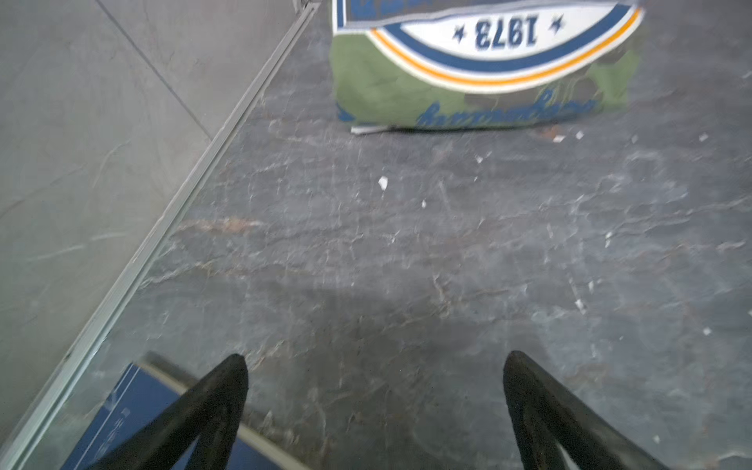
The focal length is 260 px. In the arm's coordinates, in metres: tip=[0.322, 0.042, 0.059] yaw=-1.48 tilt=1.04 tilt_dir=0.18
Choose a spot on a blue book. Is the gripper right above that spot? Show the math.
Blue book: pixel (122, 423)
Going straight down, the gripper lands at: (386, 386)
Error right in the picture ~ -0.138 m
Error up in the picture ~ -0.015 m
Picture right, in the arm's axes = (cos(yaw), sin(yaw)) = (cos(-1.48), sin(-1.48)) = (0.091, -0.996)
Picture up, in the arm's axes = (-sin(yaw), cos(yaw)) = (0.996, 0.091)
Move = error right * picture right + error up * picture up = -0.138 * (0.091, -0.996) + (-0.015) * (0.996, 0.091) = (-0.027, 0.136) m
Goal = tip + move = (0.322, 0.042) + (-0.027, 0.136) = (0.295, 0.178) m
Distance to move = sqrt((-0.027)**2 + 0.136**2) = 0.139 m
Lined up (within 0.02 m)? 0.139 >= 0.02, so no
